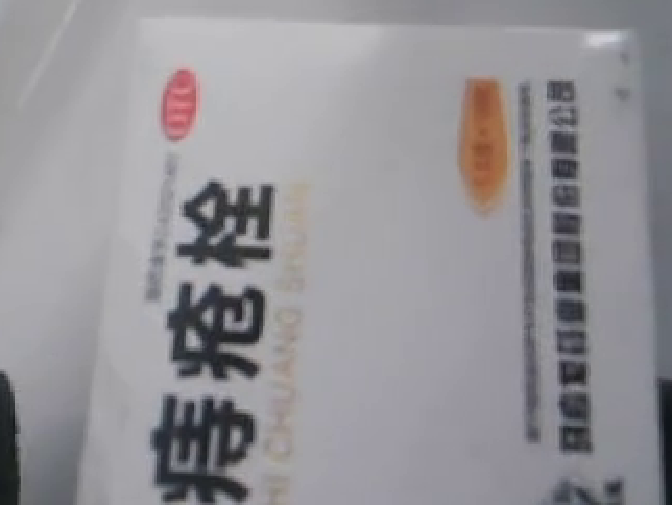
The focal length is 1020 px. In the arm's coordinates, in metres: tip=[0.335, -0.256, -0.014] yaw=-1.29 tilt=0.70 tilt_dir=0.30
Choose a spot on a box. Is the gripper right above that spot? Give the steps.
Box: at (374, 412)
Where the gripper would land: (342, 452)
Gap right in the image ≈ 0.002 m
Gap up in the image ≈ 0.001 m
Image right, in the arm's axes = (cos(yaw), sin(yaw)) = (cos(-1.29), sin(-1.29)) = (0.277, -0.961)
Image up, in the arm's axes = (-sin(yaw), cos(yaw)) = (0.961, 0.277)
Move = gap right × image right + gap up × image up = 0.002 × (0.277, -0.961) + 0.001 × (0.961, 0.277) = (0.002, -0.002) m
Goal = tip + move = (0.335, -0.256) + (0.002, -0.002) = (0.337, -0.258) m
Distance to move = √(0.002² + (-0.002)²) = 0.003 m
Lined up (within 0.02 m)? 0.003 < 0.02, so yes
